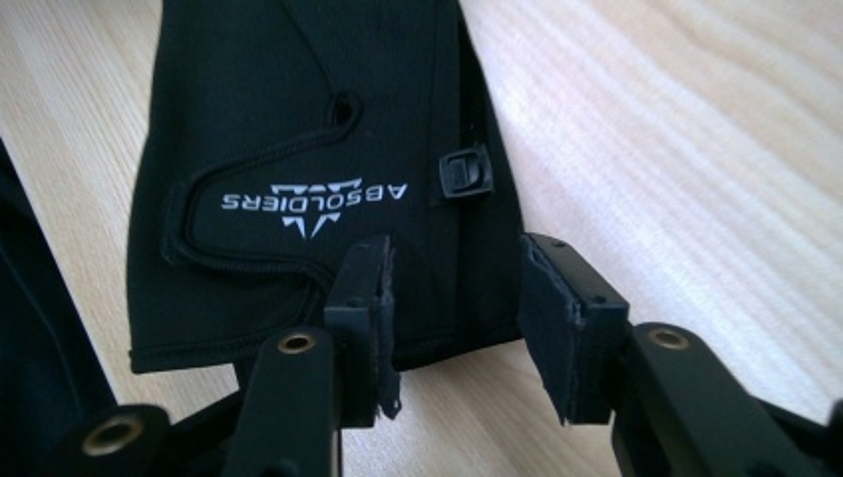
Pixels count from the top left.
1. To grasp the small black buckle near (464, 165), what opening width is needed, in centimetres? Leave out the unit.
1.2
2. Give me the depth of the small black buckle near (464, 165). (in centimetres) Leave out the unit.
10.9
